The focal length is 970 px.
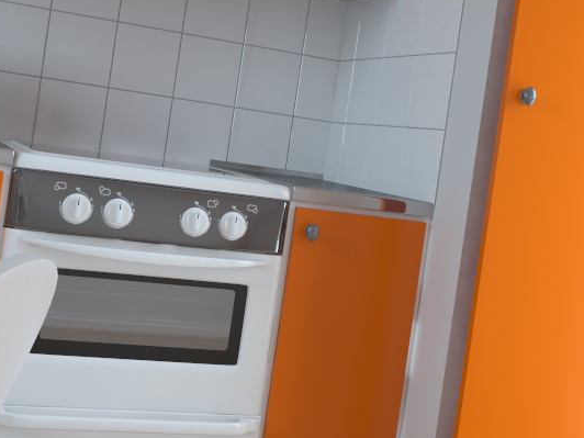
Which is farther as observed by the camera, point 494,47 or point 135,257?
point 494,47

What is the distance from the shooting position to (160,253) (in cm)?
205

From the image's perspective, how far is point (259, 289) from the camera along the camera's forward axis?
2194 millimetres

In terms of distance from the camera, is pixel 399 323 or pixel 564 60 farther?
pixel 399 323

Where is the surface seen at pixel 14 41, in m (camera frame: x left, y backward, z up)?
(0.75, -2.57, 0.48)

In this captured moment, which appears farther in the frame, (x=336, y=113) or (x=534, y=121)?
(x=336, y=113)

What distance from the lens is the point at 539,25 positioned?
2080 millimetres

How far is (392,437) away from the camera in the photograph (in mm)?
2365

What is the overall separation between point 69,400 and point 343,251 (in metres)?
0.69

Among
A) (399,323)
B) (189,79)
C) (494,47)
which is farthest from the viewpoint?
(189,79)

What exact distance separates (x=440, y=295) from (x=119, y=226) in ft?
2.49

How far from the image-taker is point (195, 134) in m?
2.79

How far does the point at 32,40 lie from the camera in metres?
2.59

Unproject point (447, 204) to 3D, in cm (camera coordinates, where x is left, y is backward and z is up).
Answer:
(-36, -228, 3)

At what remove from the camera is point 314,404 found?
2.28 meters

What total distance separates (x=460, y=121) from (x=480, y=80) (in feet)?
0.37

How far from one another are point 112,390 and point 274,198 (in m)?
0.54

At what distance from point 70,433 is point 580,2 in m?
1.43

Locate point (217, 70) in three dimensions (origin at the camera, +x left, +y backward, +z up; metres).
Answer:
(0.21, -2.79, 0.43)

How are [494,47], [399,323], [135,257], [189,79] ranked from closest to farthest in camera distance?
[135,257], [494,47], [399,323], [189,79]

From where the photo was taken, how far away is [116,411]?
2.11 metres

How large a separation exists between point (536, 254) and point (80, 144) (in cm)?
127

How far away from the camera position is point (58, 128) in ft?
8.67
